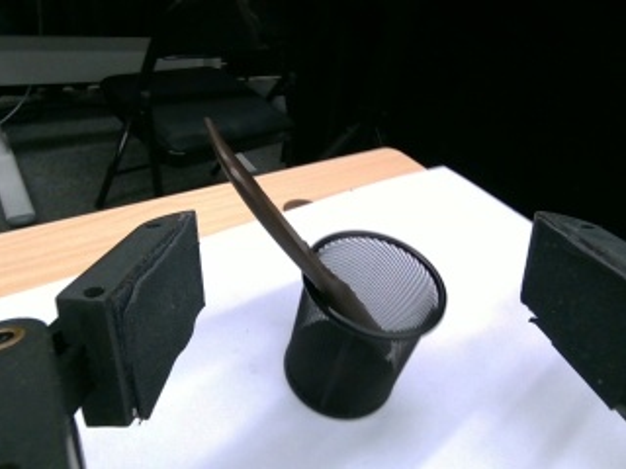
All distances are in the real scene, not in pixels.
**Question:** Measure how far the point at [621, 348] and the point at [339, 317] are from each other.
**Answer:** roughly 16 cm

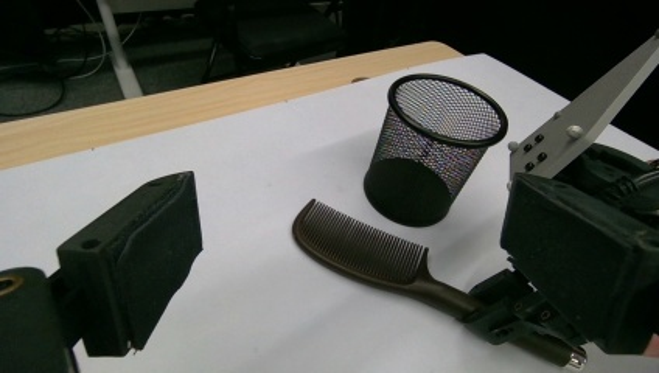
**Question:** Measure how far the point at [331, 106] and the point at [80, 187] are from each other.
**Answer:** roughly 26 cm

